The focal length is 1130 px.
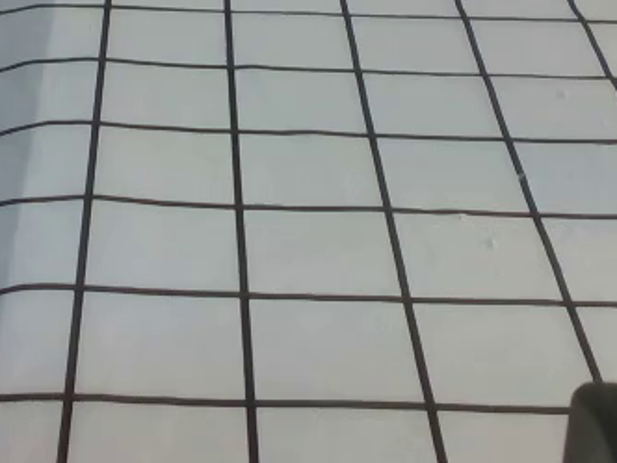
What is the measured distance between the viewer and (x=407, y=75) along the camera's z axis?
0.381 m

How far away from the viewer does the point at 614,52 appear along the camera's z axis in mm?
403

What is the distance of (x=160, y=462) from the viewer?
0.259 m

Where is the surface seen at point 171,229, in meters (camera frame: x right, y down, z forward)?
(-0.038, 0.000, 0.314)

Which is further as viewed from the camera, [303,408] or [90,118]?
[90,118]

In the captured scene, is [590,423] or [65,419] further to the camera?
[65,419]

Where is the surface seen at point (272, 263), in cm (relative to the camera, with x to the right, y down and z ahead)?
(-1.0, 0.9, 30.9)

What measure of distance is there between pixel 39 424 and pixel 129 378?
2.5 cm

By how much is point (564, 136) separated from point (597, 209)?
0.034 m

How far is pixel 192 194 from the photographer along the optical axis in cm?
32.5

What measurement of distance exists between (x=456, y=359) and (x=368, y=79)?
12.0 centimetres

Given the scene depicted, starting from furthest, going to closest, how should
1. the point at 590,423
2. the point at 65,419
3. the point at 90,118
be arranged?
1. the point at 90,118
2. the point at 65,419
3. the point at 590,423

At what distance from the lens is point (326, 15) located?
401 millimetres

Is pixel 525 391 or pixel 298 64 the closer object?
pixel 525 391

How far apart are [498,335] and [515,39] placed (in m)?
0.142

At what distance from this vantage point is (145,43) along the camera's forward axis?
0.377m

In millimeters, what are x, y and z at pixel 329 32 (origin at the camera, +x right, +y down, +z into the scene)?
(8, -70, 394)

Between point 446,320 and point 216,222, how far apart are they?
2.72 inches

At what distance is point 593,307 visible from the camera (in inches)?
12.28

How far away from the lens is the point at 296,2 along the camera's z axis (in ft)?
1.330

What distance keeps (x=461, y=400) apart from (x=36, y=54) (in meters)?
0.182

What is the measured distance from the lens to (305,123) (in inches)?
13.98

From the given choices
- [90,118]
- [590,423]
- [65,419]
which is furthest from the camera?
[90,118]
